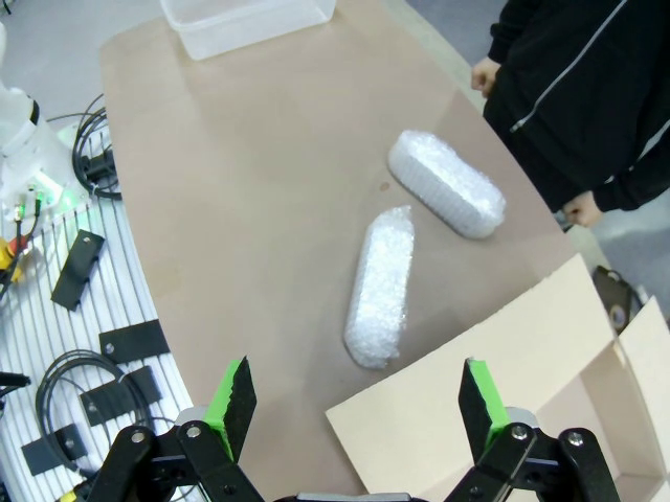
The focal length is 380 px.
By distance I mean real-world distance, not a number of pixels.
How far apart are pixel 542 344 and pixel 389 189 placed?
0.298 meters

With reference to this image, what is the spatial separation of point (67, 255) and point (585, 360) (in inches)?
33.47

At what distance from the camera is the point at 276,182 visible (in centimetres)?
52.5

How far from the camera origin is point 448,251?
51.0 centimetres

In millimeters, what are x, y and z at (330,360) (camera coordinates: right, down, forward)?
(-6, 122, 448)

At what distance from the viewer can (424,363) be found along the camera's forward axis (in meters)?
0.330

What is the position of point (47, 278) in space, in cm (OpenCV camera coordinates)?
(-55.7, 3.8, 58.6)

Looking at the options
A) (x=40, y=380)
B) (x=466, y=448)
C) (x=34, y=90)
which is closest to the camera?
(x=466, y=448)

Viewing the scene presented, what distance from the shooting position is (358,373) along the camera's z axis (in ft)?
1.461

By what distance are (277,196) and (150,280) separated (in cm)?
21.0

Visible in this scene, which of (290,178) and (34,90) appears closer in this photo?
(290,178)

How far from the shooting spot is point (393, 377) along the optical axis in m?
0.323

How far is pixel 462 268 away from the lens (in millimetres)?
504

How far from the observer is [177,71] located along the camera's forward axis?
59.0cm

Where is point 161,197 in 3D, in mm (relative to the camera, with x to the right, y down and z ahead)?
(-250, -90, 505)

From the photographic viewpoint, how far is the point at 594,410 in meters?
0.444

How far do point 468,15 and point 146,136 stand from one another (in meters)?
2.450

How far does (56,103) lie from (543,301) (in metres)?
2.368

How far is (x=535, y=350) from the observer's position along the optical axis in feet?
1.148

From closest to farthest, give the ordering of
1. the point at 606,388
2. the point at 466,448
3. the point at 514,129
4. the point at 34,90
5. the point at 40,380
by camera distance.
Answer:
the point at 466,448, the point at 606,388, the point at 40,380, the point at 514,129, the point at 34,90

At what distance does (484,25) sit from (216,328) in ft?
8.430

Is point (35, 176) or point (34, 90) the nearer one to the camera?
point (35, 176)

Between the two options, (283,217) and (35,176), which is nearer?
(283,217)
